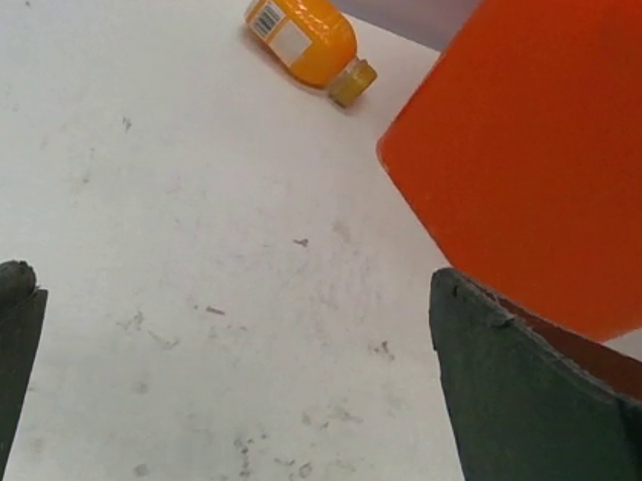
Input: I'm wondering how far the point at (359, 346) is from the point at (553, 190). In m, please.
Output: 0.17 m
Input: does the point at (153, 285) sit further than 0.7 m away from the lens
Reply YES or NO.
Output: NO
Input: Find the depth of the point at (359, 346). In m, please.
Output: 0.47 m
Input: camera to the point at (481, 130) distance pls
In m, please.
Output: 0.48 m
Input: Which object has the greater depth, the point at (74, 310) or the point at (553, 190)?
Output: the point at (553, 190)
Input: Camera-to-point at (85, 221) range (m)?
Output: 0.42 m
Input: distance from the point at (74, 310) to the point at (334, 356) (m)?
Output: 0.17 m
